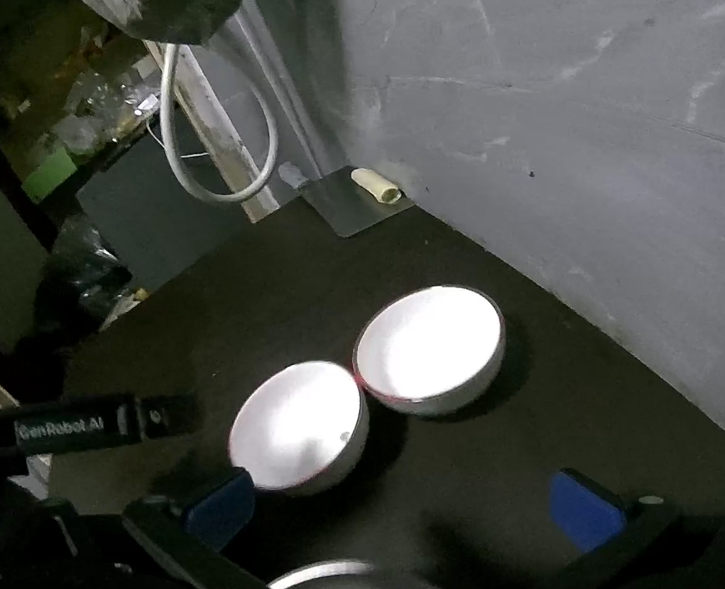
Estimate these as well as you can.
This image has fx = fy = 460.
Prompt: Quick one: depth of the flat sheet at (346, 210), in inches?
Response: Its depth is about 19.3 in.

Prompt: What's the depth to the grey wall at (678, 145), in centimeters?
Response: Looks like 13.9 cm.

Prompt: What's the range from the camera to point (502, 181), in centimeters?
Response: The depth is 28.3 cm.

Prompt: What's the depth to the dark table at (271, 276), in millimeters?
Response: It's 461 mm away.

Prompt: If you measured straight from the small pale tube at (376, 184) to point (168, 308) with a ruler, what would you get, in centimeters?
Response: I get 27.3 cm.

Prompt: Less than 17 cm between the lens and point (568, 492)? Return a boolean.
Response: True

